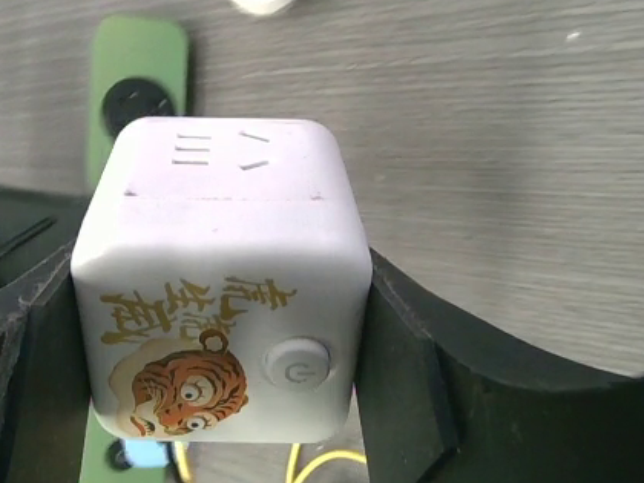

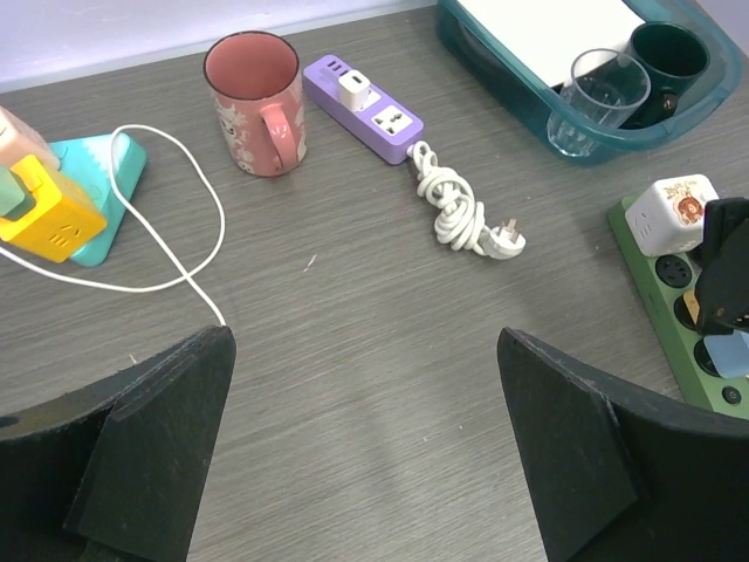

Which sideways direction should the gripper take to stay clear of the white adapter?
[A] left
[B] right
[A] left
